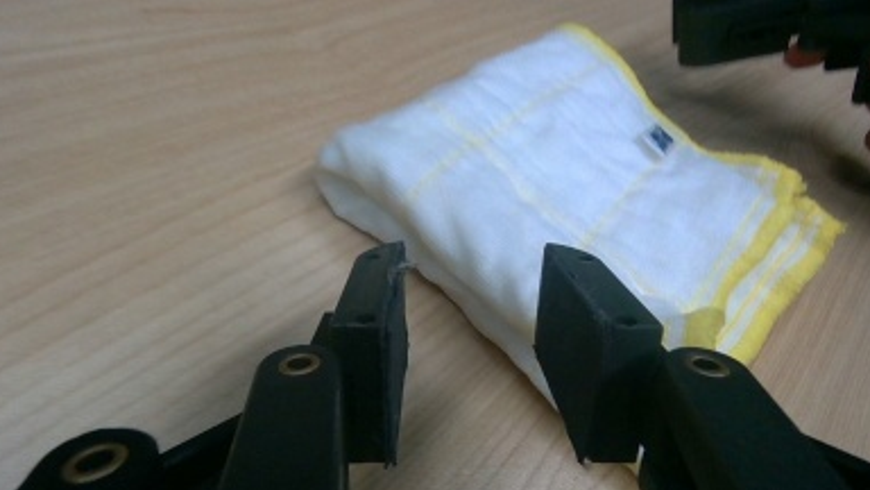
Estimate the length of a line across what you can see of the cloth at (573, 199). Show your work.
Physical span ≈ 13.1 cm
Opposite edges: (442, 86), (754, 356)
Apparent span = √((754 - 442)² + (356 - 86)²) = 413 px
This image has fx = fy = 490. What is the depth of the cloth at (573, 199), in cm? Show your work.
Depth = focal length · physical span / apparent span = 490 · 13.1 / 413 = 15.5 cm
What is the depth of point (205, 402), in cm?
11.7
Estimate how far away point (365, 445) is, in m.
0.079
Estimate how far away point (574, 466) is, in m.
0.130
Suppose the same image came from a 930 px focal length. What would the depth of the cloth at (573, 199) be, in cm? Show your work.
Depth = focal length · physical span / apparent span = 930 · 13.1 / 413 = 29.5 cm
